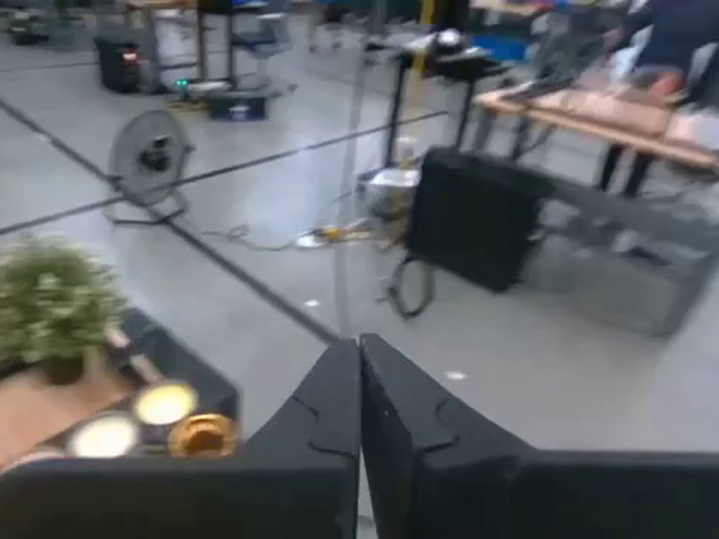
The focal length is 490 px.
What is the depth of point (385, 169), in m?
3.188
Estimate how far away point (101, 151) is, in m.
3.574
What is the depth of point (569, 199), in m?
2.214
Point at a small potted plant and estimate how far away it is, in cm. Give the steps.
Position in the image: (44, 306)
Endpoints: (17, 357), (77, 248)
Apparent span = sqrt((77 - 17)^2 + (357 - 248)^2) = 124 px
Physical span: about 15.2 cm
Distance = focal length * physical span / apparent span = 490 * 15.2 / 124 = 60.1 cm
